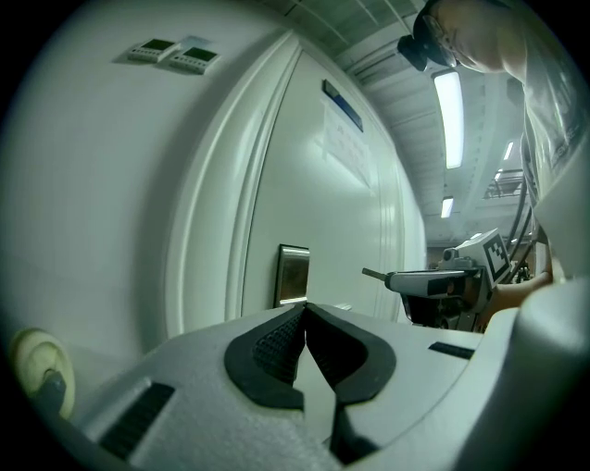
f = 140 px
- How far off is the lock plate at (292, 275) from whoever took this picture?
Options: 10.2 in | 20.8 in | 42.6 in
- 10.2 in
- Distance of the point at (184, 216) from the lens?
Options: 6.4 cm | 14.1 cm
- 14.1 cm
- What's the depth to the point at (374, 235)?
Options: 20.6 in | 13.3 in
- 20.6 in
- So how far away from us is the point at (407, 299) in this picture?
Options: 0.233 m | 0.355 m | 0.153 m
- 0.153 m
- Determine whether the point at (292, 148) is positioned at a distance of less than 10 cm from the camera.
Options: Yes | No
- No
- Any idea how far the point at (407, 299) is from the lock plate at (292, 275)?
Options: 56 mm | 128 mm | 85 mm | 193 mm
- 193 mm
